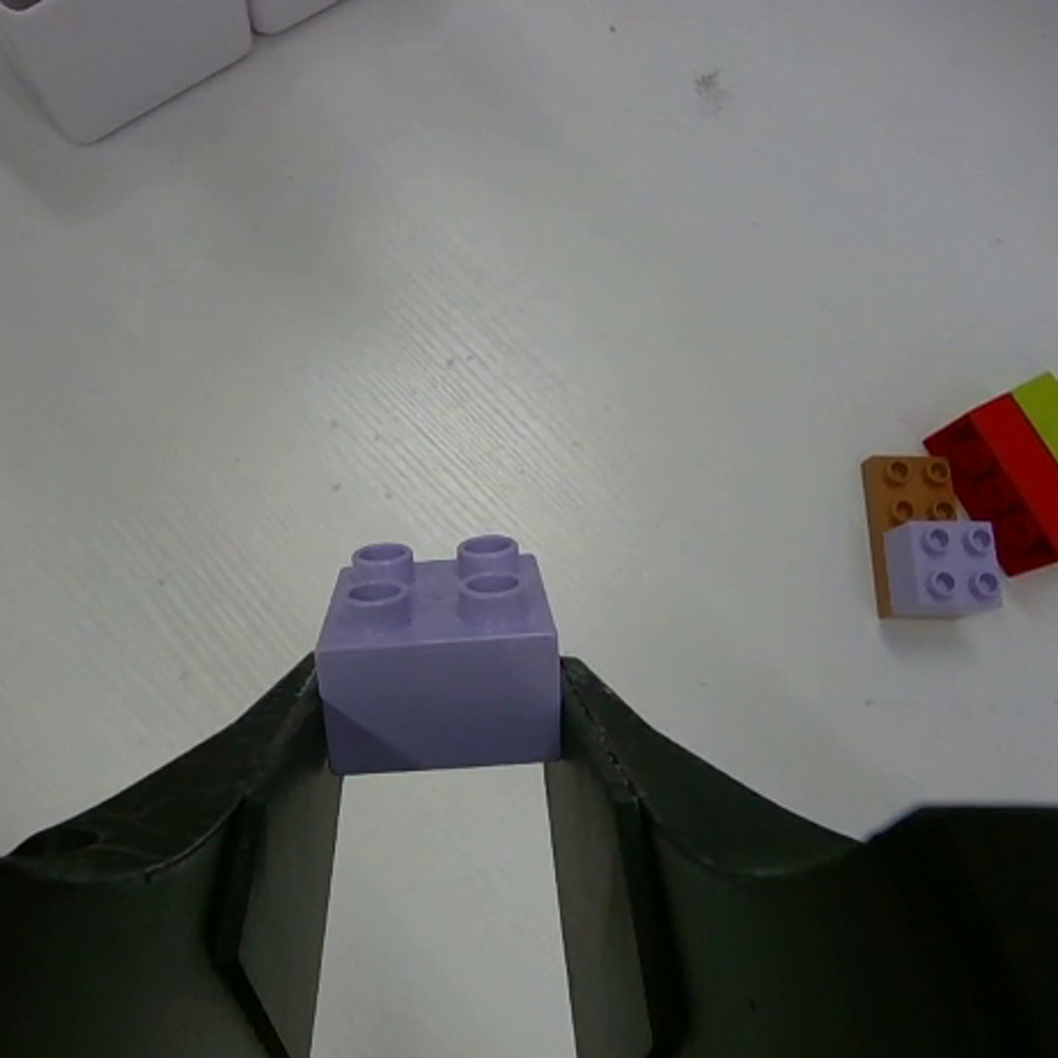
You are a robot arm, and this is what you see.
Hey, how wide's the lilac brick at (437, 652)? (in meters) Roughly 0.031 m.
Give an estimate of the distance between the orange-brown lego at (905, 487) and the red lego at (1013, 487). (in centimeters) roughly 3.6 cm
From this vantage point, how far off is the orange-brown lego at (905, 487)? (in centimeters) About 34.5 cm from the camera.
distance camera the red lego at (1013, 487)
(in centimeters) Somewhere near 32.5 cm.
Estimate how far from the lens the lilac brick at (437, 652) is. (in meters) Maybe 0.115 m.
